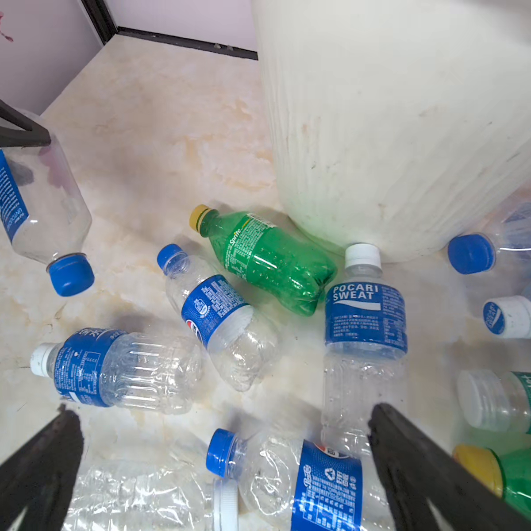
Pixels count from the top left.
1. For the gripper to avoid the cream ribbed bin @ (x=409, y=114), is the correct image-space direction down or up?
down
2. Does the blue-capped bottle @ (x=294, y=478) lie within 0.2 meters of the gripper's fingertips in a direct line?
Yes.
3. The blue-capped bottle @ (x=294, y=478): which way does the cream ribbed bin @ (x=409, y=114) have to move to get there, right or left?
left
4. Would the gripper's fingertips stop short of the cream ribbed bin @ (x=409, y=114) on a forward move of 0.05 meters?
Yes.
